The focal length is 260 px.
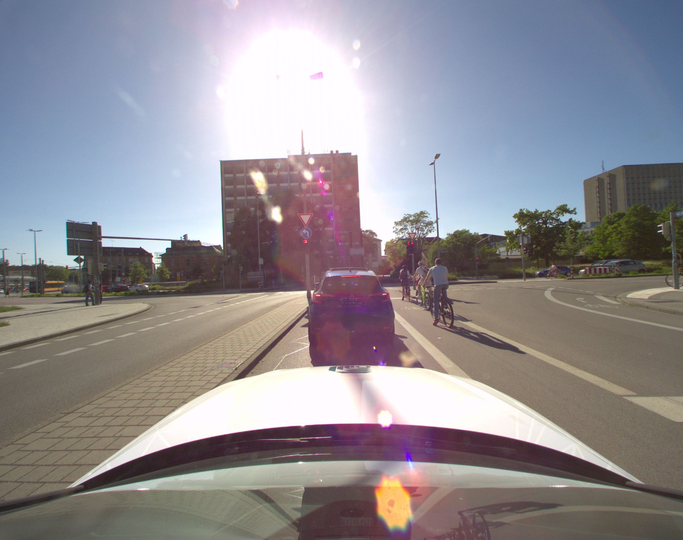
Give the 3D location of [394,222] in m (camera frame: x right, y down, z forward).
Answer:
(13.03, -12.12, 68.63)

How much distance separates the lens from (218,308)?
12316 mm

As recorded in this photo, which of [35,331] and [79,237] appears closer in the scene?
[35,331]

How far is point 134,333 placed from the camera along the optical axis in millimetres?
7332

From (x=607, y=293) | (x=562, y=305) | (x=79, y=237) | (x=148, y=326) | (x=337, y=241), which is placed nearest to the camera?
(x=148, y=326)

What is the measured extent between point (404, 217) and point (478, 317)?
2437 inches

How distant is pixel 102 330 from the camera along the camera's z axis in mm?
8110

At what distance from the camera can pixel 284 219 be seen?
5134 centimetres

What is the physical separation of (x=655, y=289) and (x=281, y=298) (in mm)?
18696

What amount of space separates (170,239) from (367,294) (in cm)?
2689

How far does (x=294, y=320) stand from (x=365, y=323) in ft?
10.2

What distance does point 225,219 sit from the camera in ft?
261

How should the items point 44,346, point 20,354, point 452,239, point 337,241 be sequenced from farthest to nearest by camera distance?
point 337,241
point 452,239
point 44,346
point 20,354

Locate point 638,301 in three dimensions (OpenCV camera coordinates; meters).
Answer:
(10.80, 1.21, 9.44)

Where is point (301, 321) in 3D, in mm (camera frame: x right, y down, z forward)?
(-1355, 1565, 7710)

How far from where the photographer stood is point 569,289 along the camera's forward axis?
13.9 m

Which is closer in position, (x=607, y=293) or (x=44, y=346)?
(x=44, y=346)

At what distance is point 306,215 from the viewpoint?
14.0 meters

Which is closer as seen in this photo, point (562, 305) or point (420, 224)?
point (562, 305)

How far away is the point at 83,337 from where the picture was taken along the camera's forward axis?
23.8 ft

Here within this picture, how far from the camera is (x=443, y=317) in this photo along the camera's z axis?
23.2 ft

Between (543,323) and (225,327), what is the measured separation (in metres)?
8.78

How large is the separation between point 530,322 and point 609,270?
24881 mm
